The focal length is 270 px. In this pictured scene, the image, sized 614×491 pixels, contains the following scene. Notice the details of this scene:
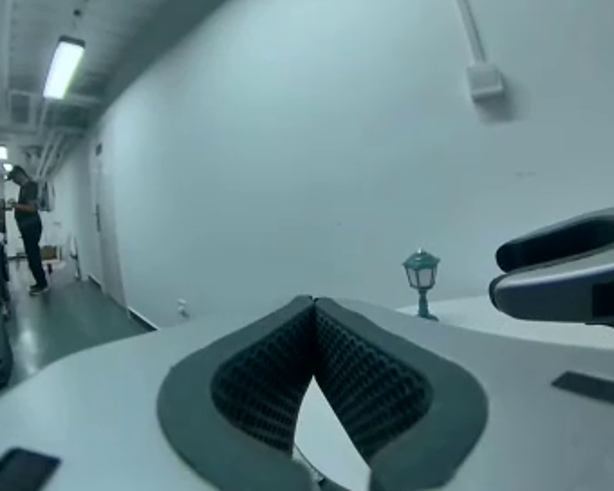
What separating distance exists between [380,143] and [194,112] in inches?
44.30

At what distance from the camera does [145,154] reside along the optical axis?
1823mm

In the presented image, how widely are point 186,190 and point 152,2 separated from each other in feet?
4.884

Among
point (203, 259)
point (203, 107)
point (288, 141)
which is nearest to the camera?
point (288, 141)

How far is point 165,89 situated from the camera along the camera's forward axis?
60.21 inches

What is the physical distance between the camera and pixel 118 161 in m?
2.235

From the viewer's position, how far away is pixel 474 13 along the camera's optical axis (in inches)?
20.74

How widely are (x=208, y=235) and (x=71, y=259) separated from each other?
4.649 m

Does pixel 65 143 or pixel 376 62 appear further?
pixel 65 143

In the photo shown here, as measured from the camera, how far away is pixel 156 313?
7.048 ft

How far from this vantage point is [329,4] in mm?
762

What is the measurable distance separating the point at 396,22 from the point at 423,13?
0.310 ft

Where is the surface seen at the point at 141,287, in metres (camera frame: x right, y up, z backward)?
(-1.422, -0.430, -2.257)

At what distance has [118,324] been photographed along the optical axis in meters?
2.432

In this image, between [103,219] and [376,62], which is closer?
[376,62]

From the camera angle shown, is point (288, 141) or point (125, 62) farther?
point (125, 62)

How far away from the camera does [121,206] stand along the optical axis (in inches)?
89.82

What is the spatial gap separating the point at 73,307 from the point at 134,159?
208.3 centimetres

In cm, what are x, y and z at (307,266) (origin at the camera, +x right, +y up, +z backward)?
(0.3, -8.3, -110.0)

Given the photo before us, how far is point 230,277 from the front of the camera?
4.647 ft

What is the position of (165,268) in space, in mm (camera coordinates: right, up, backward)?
(-1002, -197, -1883)

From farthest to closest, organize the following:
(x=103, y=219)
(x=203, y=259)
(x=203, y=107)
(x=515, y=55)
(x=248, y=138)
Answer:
(x=103, y=219)
(x=203, y=259)
(x=203, y=107)
(x=248, y=138)
(x=515, y=55)

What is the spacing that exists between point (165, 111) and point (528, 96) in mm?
1947
